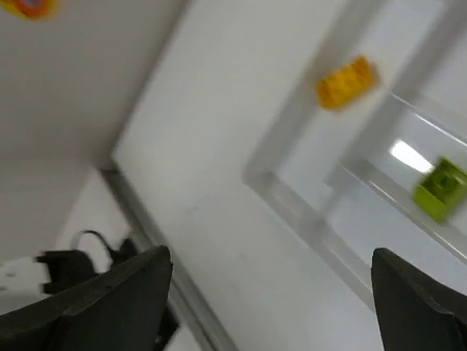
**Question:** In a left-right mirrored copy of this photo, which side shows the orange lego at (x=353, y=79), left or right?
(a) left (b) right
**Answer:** a

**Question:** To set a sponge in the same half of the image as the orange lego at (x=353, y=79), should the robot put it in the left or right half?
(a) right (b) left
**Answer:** a

